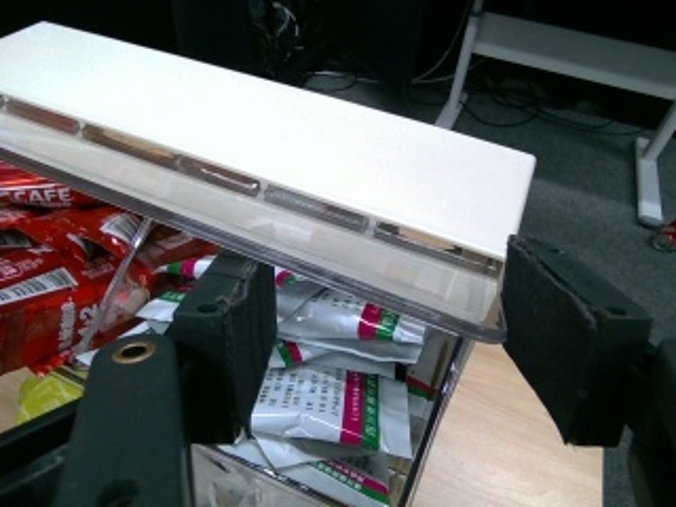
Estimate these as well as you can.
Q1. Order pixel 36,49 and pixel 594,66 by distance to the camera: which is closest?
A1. pixel 36,49

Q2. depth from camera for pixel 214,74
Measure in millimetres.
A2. approximately 219 mm

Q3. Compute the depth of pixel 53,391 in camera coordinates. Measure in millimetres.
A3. approximately 281 mm

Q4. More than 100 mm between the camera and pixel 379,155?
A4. yes

